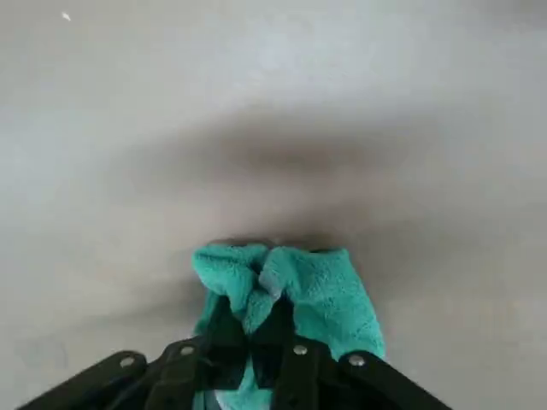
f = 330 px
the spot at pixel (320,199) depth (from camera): 16.7 centimetres
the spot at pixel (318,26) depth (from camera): 14.4 centimetres
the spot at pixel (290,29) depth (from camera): 14.5 centimetres
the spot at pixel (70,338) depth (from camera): 20.3 centimetres
